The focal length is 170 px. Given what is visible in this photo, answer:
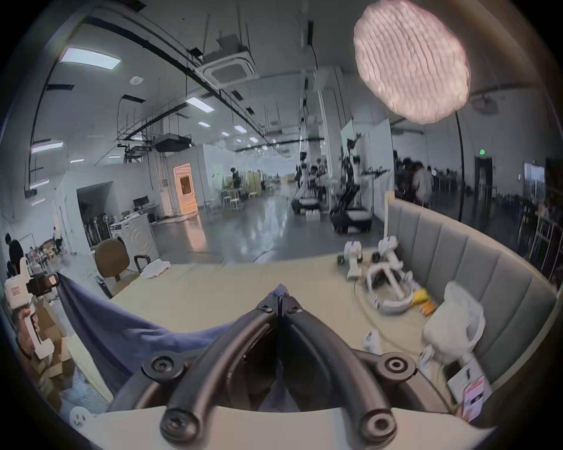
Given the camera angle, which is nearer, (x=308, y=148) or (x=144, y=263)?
(x=144, y=263)

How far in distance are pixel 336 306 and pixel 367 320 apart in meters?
0.158

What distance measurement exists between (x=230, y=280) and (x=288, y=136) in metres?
8.126

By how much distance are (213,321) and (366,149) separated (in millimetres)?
3817

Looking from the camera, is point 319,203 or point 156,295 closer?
point 156,295

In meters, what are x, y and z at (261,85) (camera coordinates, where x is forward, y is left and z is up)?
(5.201, 0.833, 5.734)

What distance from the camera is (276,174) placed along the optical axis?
24.565ft

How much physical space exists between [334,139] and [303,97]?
2902mm

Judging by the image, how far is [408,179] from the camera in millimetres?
2628

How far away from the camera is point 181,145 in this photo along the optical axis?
586.0 centimetres

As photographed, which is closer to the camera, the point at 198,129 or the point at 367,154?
the point at 367,154

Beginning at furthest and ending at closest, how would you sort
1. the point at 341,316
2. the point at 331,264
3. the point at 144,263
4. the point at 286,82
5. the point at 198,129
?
the point at 198,129, the point at 286,82, the point at 144,263, the point at 331,264, the point at 341,316

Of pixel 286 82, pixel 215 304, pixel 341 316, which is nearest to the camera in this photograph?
pixel 341 316

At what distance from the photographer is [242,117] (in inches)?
222.54

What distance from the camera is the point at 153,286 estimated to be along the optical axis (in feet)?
2.954

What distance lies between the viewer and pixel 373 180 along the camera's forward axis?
3020mm

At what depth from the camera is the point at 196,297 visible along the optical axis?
80.9 centimetres

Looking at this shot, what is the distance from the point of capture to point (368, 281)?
70.7cm

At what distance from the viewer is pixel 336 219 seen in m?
2.609

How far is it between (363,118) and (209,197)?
773.3cm

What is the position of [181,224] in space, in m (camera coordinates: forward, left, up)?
(5.110, 3.454, 0.025)

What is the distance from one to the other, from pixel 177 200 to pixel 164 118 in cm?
414.1

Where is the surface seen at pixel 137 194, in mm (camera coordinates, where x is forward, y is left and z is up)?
(5568, 6482, 1405)
